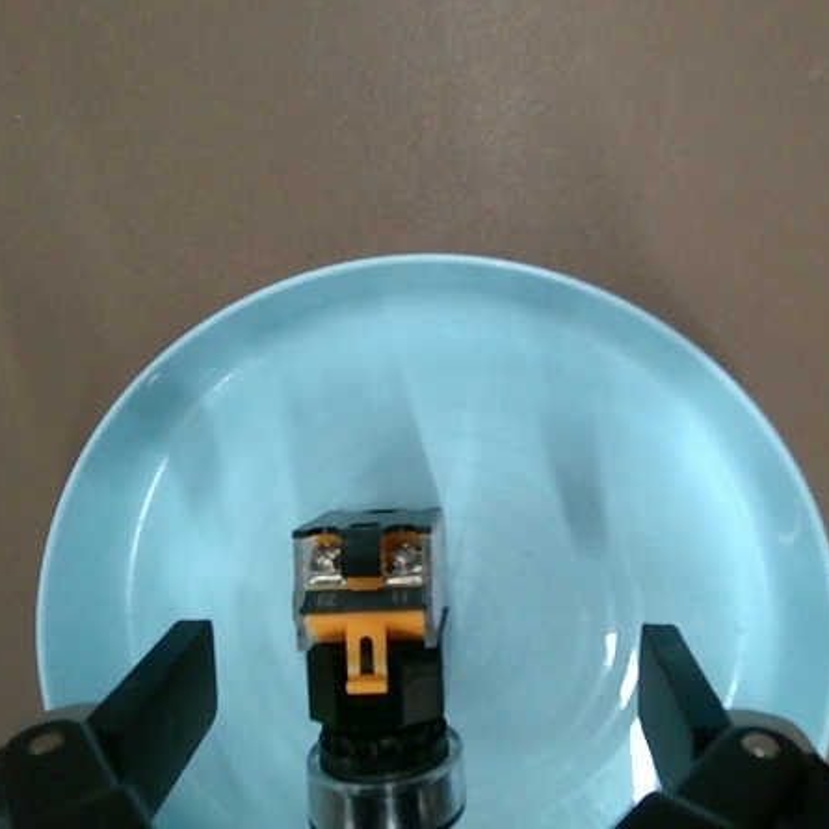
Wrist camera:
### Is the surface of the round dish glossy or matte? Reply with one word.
Glossy

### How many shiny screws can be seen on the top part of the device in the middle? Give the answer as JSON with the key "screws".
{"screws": 2}

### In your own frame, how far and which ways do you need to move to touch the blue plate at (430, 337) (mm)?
0 right, 74 up, 14 forward

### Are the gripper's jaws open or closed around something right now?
The jaws are open, with a wide gap between them.

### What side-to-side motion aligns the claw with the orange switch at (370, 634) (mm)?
10 left

